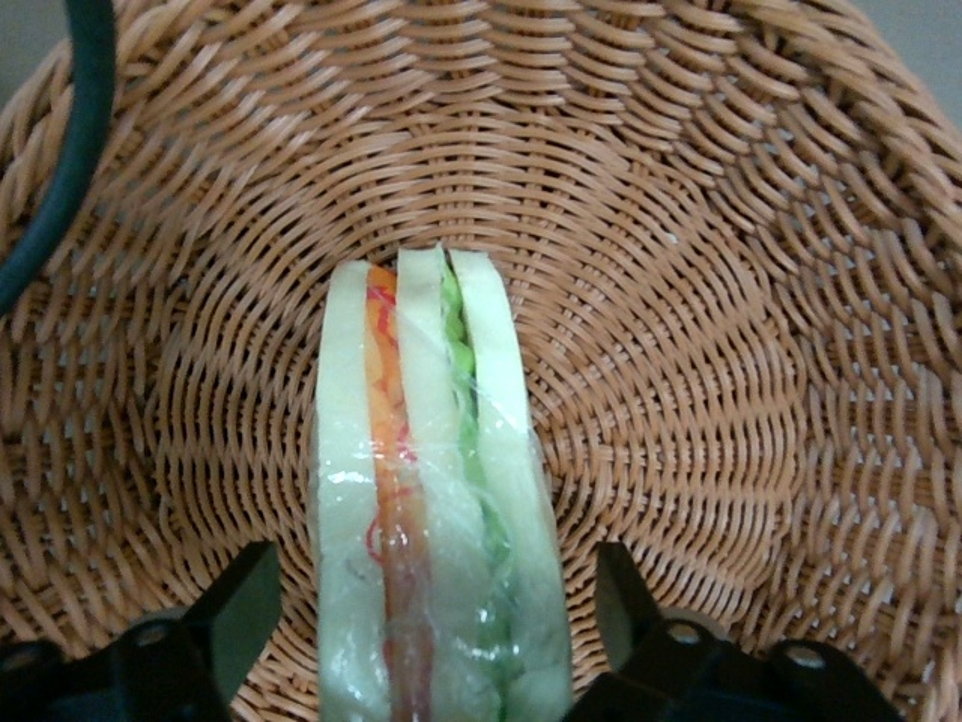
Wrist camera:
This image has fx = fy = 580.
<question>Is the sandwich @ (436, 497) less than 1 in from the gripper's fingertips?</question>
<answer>no</answer>
